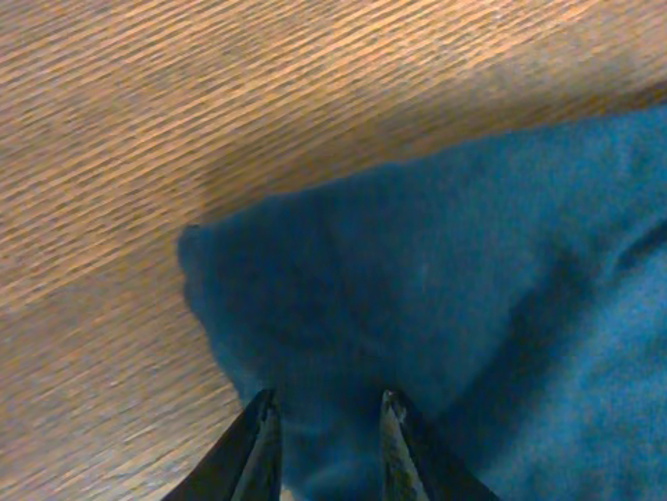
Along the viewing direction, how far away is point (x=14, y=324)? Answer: 124 mm
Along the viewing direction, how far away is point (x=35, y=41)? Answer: 123 mm
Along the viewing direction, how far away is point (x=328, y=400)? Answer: 102 mm
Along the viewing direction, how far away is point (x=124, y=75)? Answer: 126 mm
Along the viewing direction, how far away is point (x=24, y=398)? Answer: 125 mm
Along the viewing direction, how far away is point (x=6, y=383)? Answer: 124 mm
